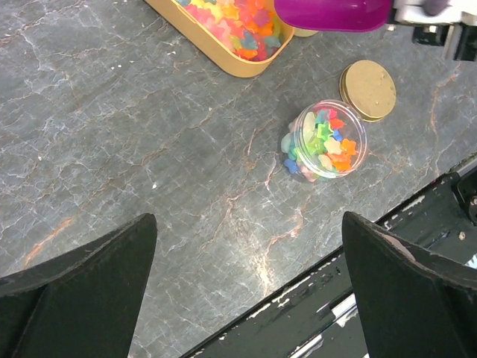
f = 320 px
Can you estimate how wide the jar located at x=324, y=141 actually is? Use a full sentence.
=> A grasp on the jar located at x=324, y=141 requires a jaw opening of about 9.3 centimeters.
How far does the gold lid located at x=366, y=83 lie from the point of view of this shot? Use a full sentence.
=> From where the picture was taken, the gold lid located at x=366, y=83 is about 42.6 centimeters away.
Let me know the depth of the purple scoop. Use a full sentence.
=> Looking through the camera, the purple scoop is about 28.8 centimeters away.
